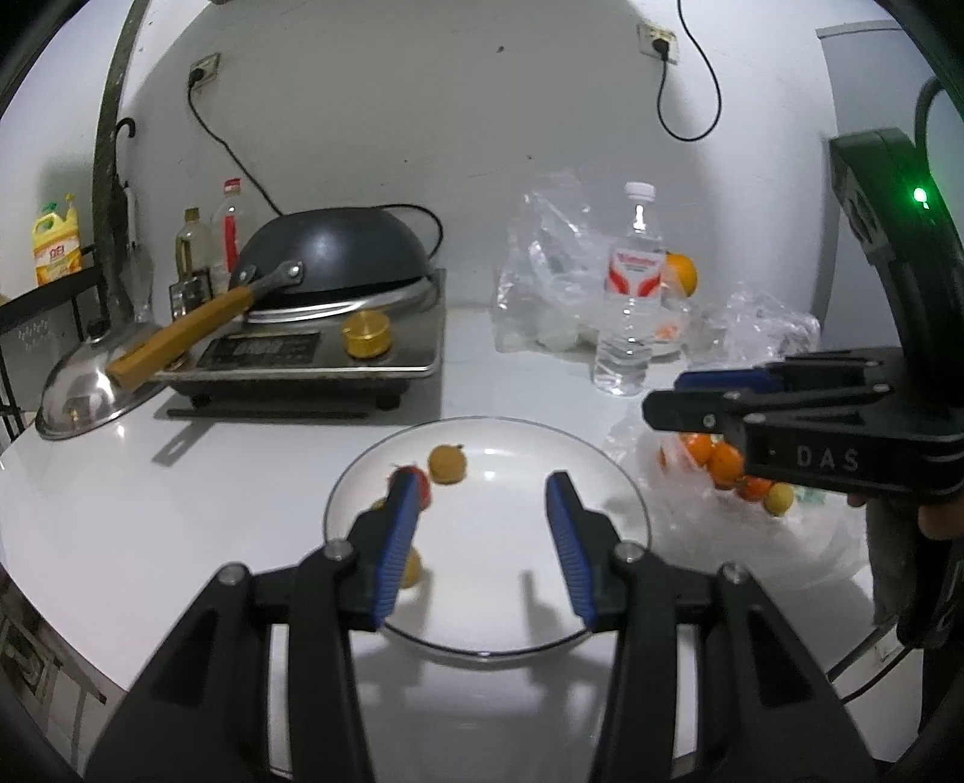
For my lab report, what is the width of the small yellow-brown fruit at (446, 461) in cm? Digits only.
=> 2.5
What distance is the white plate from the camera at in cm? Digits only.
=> 16.5
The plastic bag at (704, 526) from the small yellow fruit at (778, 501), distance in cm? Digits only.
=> 7.6
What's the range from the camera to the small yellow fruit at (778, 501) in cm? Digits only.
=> 19.9
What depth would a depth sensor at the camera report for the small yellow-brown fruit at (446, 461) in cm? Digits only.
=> 23.3
